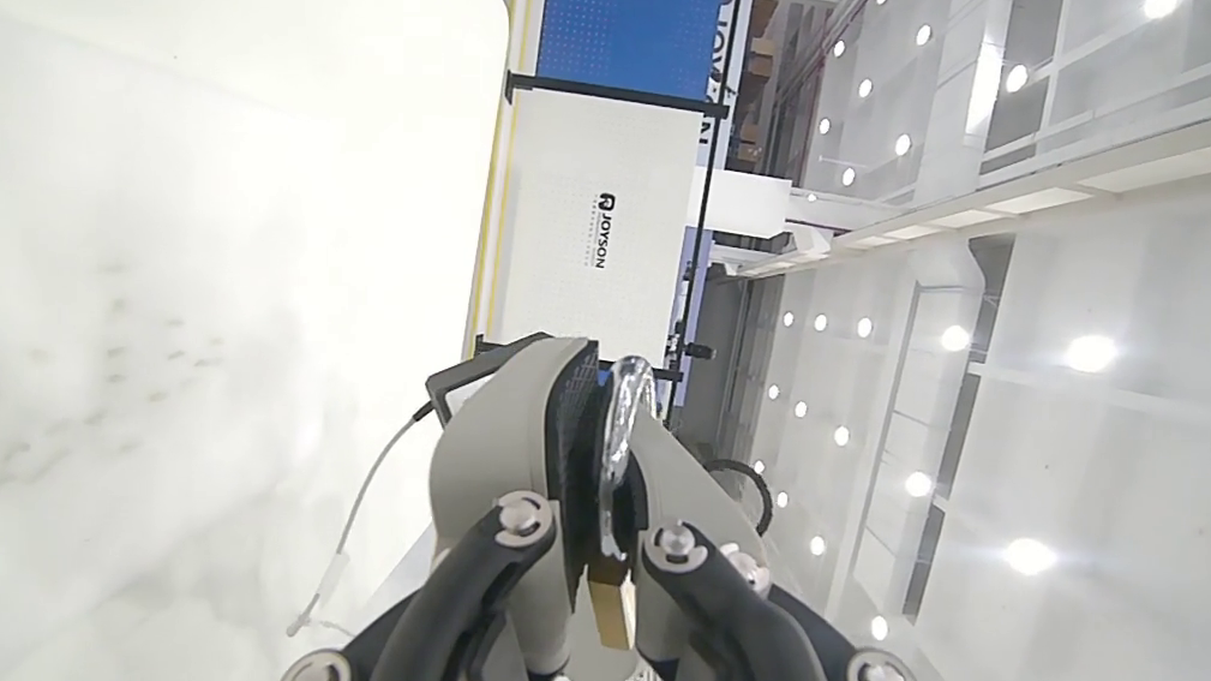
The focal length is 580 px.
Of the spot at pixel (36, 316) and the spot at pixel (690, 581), the spot at pixel (690, 581) is higher.
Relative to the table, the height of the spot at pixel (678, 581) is 19.4 centimetres.
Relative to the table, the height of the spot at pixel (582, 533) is 17.8 centimetres.
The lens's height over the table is 17.8 centimetres.
